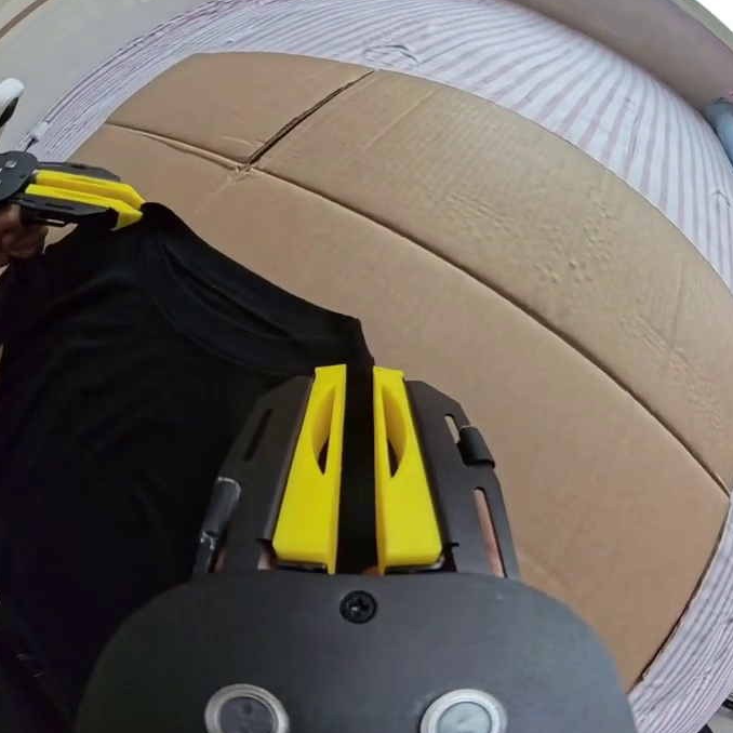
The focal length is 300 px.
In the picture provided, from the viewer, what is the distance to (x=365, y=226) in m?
0.269

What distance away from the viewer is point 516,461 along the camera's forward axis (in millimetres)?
215

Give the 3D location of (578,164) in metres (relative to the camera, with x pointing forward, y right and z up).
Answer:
(0.285, 0.275, 0.260)

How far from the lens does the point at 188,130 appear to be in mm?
329

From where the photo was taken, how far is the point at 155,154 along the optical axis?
1.055 feet

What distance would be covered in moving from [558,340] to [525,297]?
4.7cm

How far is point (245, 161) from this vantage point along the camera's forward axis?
0.301 meters

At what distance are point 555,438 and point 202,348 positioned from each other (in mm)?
308

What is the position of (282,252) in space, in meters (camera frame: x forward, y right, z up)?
(0.265, -0.078, 0.107)

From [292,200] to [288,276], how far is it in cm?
9.4

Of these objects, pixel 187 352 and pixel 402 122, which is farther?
pixel 402 122

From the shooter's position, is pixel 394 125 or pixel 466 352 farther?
pixel 394 125

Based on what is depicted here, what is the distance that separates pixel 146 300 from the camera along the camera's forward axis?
25.4 cm

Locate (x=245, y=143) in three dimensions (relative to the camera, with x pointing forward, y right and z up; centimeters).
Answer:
(31.0, -15.3, 28.7)

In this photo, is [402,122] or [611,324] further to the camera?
[402,122]

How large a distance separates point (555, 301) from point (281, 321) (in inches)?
9.66

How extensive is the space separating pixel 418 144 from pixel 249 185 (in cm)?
19.9

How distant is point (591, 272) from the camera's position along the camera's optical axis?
25.0 centimetres

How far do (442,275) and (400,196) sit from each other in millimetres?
99

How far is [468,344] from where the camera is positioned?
0.784 feet

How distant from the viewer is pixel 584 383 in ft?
0.745
